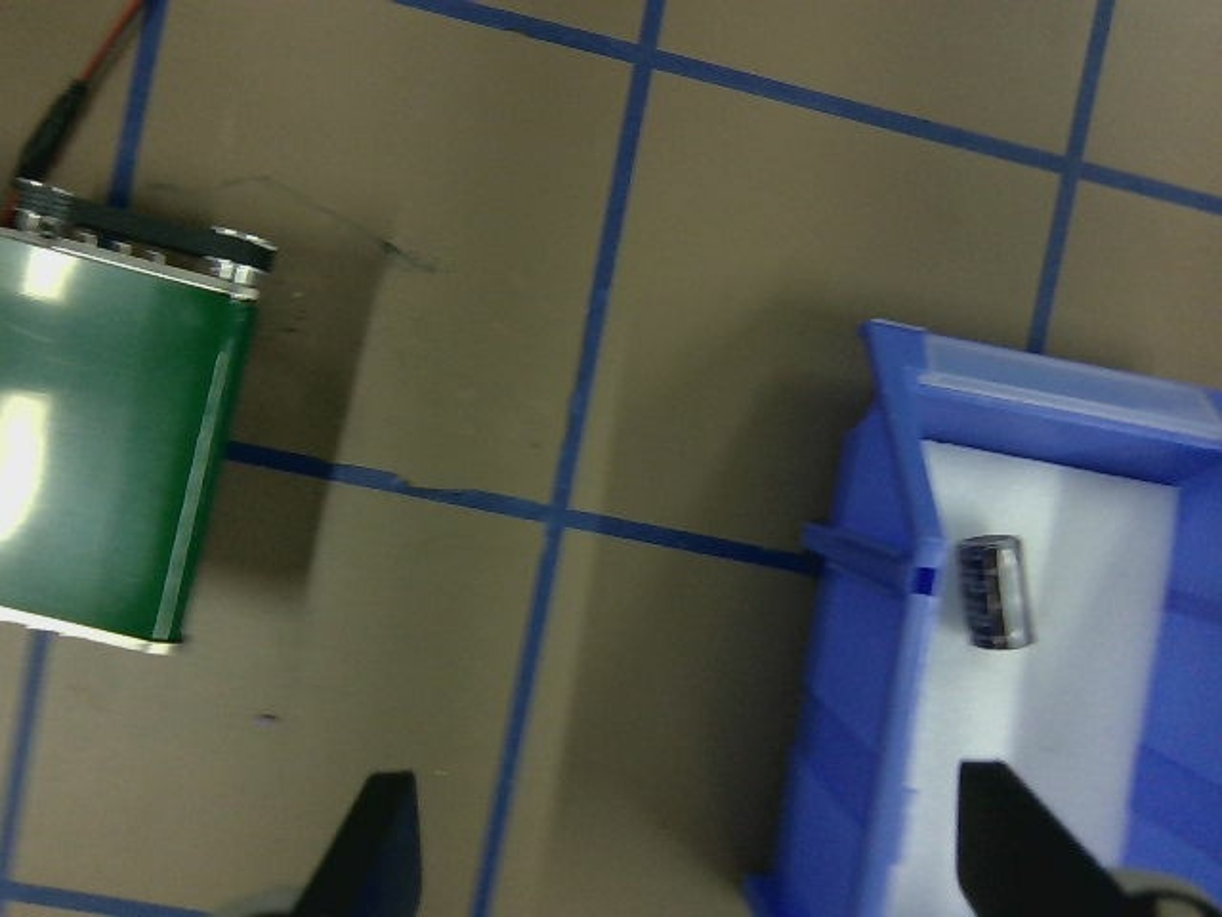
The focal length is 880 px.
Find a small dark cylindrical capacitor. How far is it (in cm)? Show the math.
Position in the image: (990, 577)
Opposite edges: (986, 535), (1003, 648)
Size in pixels = sqrt((1003 - 986)^2 + (648 - 535)^2) = 114 px
Actual size: about 5.9 cm
Depth = focal length * actual size / size in pixels = 880 * 5.9 / 114 = 45.5 cm
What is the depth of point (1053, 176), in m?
0.483
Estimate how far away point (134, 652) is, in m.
0.452
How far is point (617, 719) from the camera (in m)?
0.480
